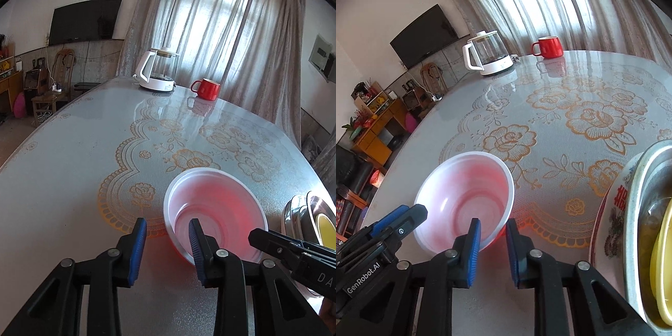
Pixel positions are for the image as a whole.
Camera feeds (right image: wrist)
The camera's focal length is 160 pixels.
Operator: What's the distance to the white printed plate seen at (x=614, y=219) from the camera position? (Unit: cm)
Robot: The depth is 9.7 centimetres.
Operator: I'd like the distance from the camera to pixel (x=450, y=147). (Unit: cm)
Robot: It's 30.1 centimetres away.
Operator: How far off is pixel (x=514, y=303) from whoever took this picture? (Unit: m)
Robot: It's 0.109 metres away.
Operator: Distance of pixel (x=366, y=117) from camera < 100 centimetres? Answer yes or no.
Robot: No.
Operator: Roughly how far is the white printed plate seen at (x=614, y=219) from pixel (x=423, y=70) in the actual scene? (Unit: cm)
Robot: I get 252.5 centimetres.
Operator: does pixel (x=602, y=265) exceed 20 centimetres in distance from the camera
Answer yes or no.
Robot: No.
